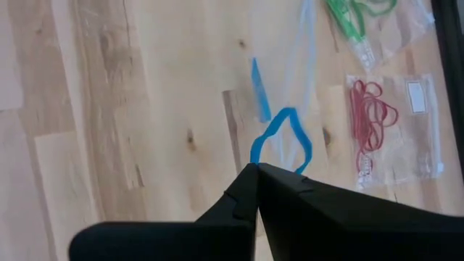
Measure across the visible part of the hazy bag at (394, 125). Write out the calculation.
True span ≈ 15.9 cm
Edge pixels: (390, 77), (400, 182)
Apparent span = √((400 - 390)² + (182 - 77)²) = 105 px
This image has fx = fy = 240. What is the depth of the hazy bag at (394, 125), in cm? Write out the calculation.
Depth = focal length × true span / apparent span = 240 × 15.9 / 105 = 36.3 cm
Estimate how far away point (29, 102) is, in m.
0.263
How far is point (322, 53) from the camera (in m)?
0.332
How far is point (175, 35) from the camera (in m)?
0.295
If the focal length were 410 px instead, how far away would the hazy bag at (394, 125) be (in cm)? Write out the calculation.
Depth = focal length × true span / apparent span = 410 × 15.9 / 105 = 62.1 cm
